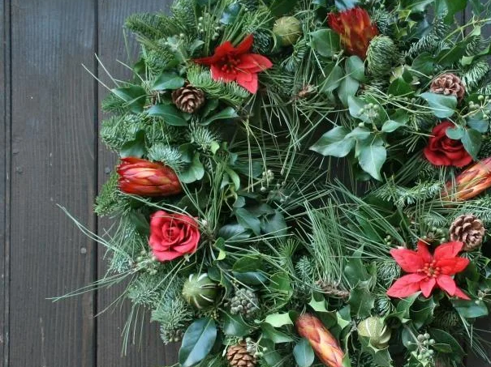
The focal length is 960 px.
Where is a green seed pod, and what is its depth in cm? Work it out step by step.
Pixel: (200, 291)
Edges: (186, 280), (215, 303)
Span in the image = sqrt((215 - 186)**2 + (303 - 280)**2) = 37 px
Real span ~ 4.2 cm
Distance from the camera = focal length * real span / span in the image = 960 * 4.2 / 37 = 109.0 cm
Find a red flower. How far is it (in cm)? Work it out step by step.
Pixel: (428, 270)
Edges: (388, 288), (468, 262)
Span in the image = sqrt((468 - 388)**2 + (288 - 262)**2) = 84 px
Real span ~ 9.5 cm
Distance from the camera = focal length * real span / span in the image = 960 * 9.5 / 84 = 108.6 cm
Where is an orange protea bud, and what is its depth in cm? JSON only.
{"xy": [474, 179], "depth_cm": 110.5}
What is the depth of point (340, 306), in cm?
112.9
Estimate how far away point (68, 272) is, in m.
1.251
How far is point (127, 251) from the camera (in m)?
1.143
